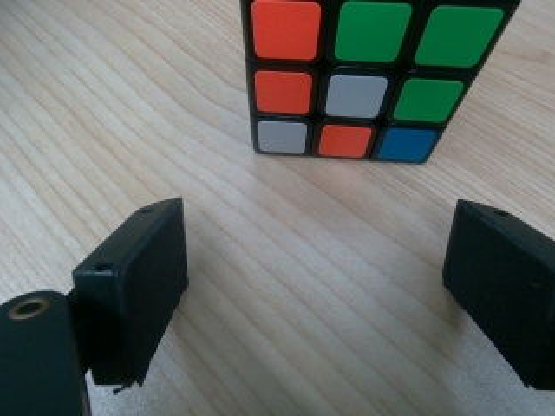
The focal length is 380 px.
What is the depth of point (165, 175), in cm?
12.0
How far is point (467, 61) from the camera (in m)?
0.085
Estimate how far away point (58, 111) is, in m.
0.133
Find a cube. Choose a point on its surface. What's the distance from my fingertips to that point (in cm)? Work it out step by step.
Where the fingertips would meet: at (308, 229), depth ≈ 11.2 cm
Cube: at (372, 78), depth ≈ 9.1 cm
Forward = object depth - fingertip depth = 9.1 - 11.2 = -2.1 cm
Right of the fingertips ≈ 1.4 cm
Down from the fingertips ≈ -3.8 cm
Distance = sqrt(forward^2 + right^2 + down^2) = sqrt((-2.1)^2 + 1.4^2 + (-3.8)^2) = 4.6 cm
